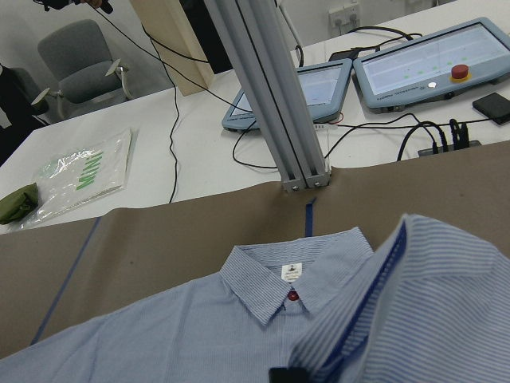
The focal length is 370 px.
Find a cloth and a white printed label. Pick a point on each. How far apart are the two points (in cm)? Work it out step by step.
Cloth: pixel (229, 325), depth: about 42.7 cm
White printed label: pixel (291, 271), depth: about 44.9 cm
Offset across the image: about 9.3 cm
Depth offset = 44.9 - 42.7 = 2.2 cm
Straight-line distance = sqrt(offset across the image^2 + depth offset^2) = sqrt(9.3^2 + 2.2^2) = 9.6 cm
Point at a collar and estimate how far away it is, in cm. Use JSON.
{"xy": [339, 254], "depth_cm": 43.4}
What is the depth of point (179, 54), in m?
1.073
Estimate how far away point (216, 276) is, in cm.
48.4
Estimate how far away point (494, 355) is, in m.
0.249
